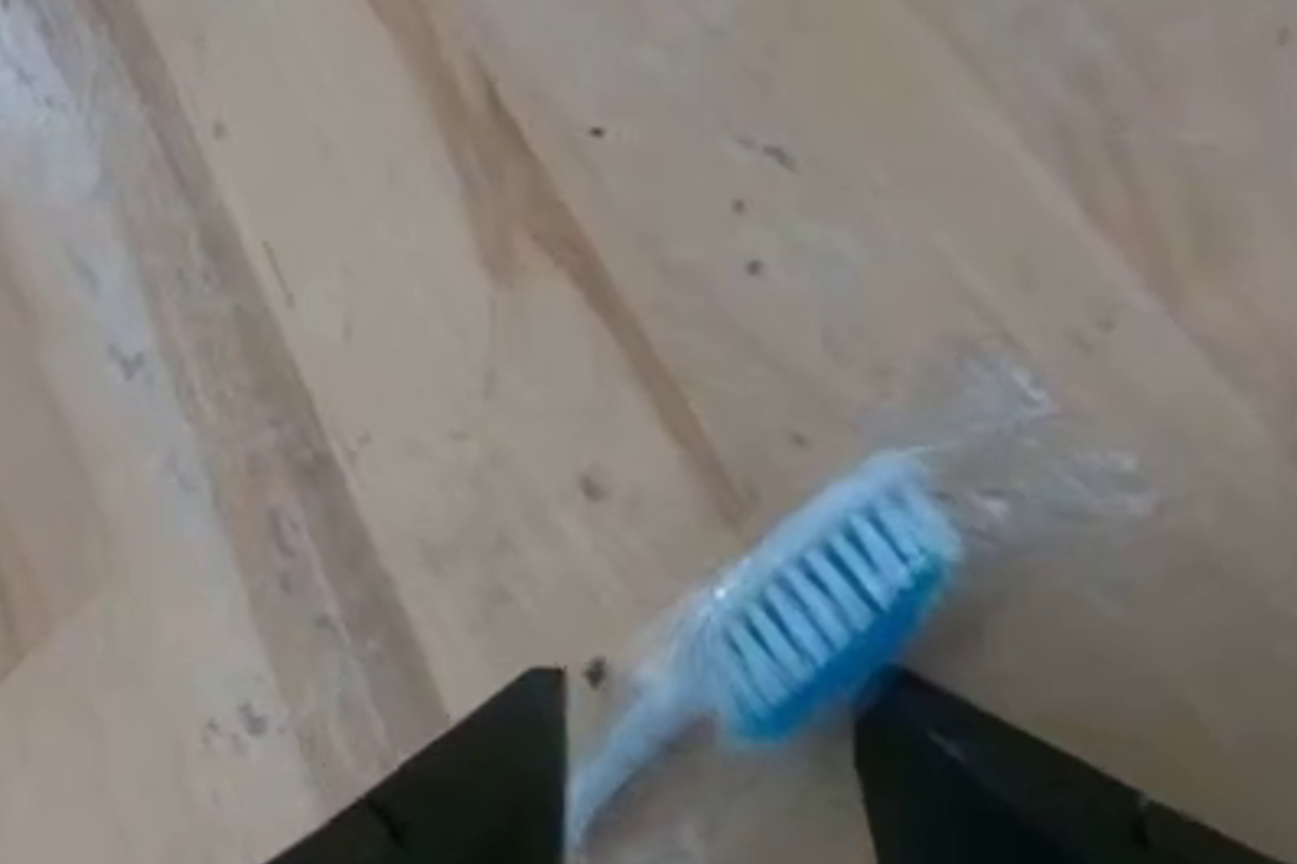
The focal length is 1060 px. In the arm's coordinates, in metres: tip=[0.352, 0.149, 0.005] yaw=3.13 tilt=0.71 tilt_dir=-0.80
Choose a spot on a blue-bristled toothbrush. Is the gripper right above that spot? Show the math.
Blue-bristled toothbrush: at (819, 601)
Where the gripper would land: (712, 706)
Gap right in the picture ≈ 0.014 m
Gap up in the picture ≈ 0.010 m
Picture right, in the arm's axes = (cos(yaw), sin(yaw)) = (cos(3.13), sin(3.13)) = (-1.000, 0.012)
Picture up, in the arm's axes = (-sin(yaw), cos(yaw)) = (-0.012, -1.000)
Move = gap right × picture right + gap up × picture up = 0.014 × (-1.000, 0.012) + 0.010 × (-0.012, -1.000) = (-0.014, -0.010) m
New position = tip + move = (0.352, 0.149) + (-0.014, -0.010) = (0.338, 0.139) m
Distance to move = √((-0.014)² + (-0.010)²) = 0.017 m
Lined up (within 0.02 m)? 0.017 < 0.02, so yes
